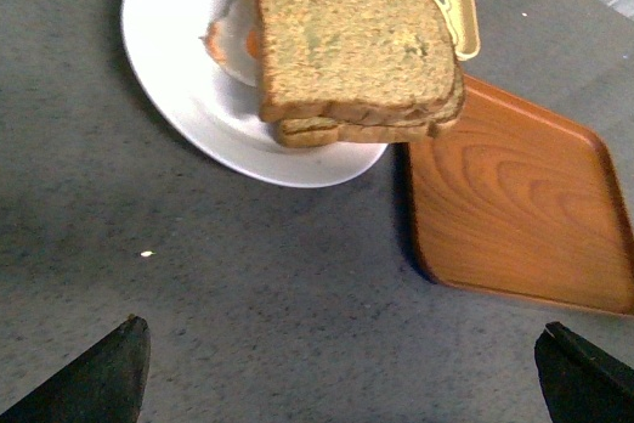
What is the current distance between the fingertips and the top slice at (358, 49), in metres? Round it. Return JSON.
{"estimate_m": 0.26}
